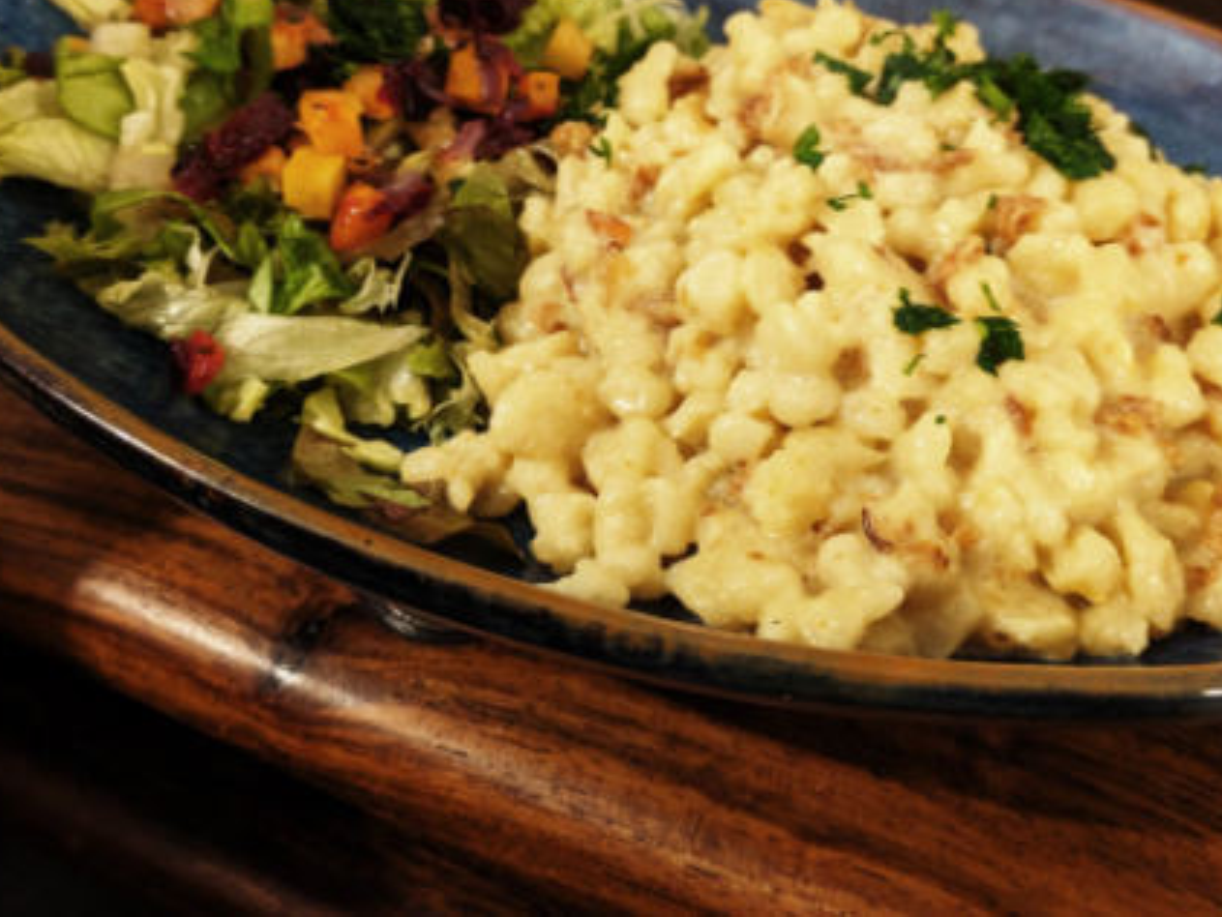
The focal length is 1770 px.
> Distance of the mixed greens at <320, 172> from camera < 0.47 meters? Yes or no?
yes
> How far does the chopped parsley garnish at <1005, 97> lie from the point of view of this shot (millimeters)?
Depth: 313 millimeters.
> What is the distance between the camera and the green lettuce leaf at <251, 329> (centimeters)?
29 centimeters, roughly.
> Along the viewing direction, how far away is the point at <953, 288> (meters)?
The point at <953, 288> sits about 0.28 meters away.
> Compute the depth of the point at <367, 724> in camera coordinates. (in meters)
Approximately 0.25 meters.
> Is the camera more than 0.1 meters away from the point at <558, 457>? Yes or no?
yes
